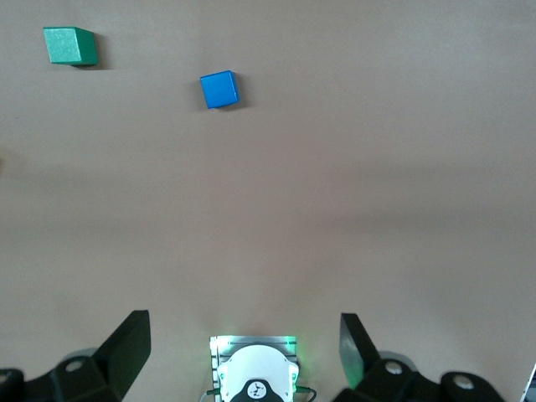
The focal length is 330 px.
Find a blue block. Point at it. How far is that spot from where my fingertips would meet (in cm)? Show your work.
Where the fingertips would meet: at (248, 320), depth ~ 16.4 cm
Blue block: at (219, 85), depth ~ 51.0 cm
Ahead = object depth - fingertip depth = 51.0 - 16.4 = 34.6 cm
Right of the fingertips ~ -7.0 cm
Down from the fingertips ~ -24.4 cm
Distance = sqrt(ahead**2 + right**2 + down**2) = sqrt(34.6**2 + (-7.0)**2 + (-24.4)**2) = 42.9 cm
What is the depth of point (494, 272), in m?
0.681
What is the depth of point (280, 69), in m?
0.546
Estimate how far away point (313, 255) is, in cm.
66.2
